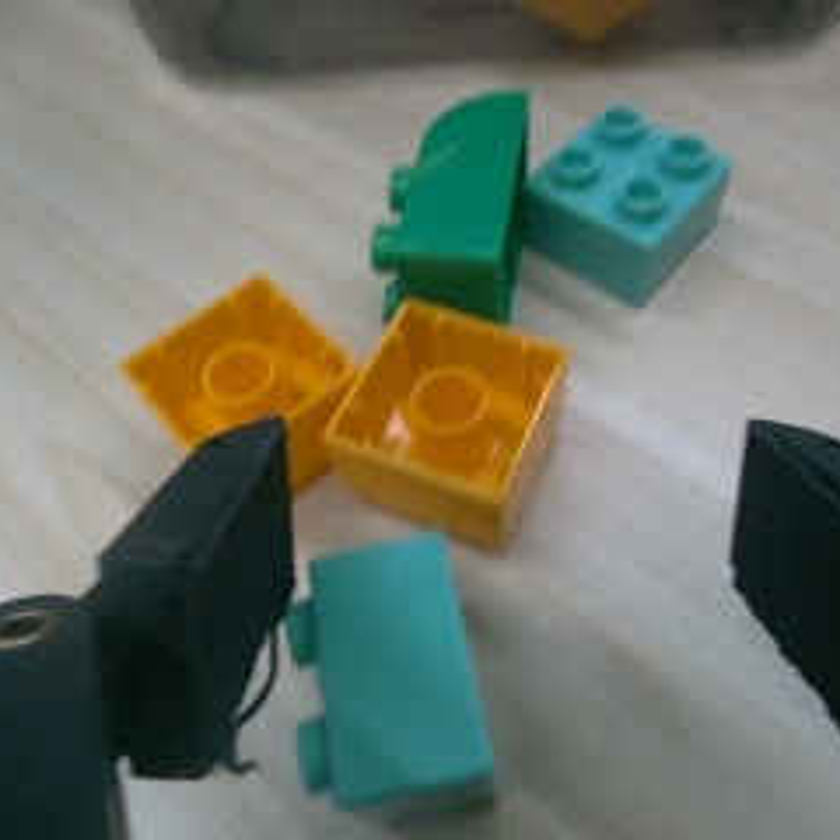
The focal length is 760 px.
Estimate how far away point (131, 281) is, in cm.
17.7
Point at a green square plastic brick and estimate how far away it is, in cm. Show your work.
Position in the image: (397, 747)
Endpoints: (324, 696), (471, 664)
Size in the image = √((471 - 324)² + (696 - 664)²) = 150 px
Actual size ≈ 2.1 cm
Distance from the camera = focal length × actual size / size in the image = 760 × 2.1 / 150 = 10.6 cm
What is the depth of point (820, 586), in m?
0.079
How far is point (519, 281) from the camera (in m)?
0.169
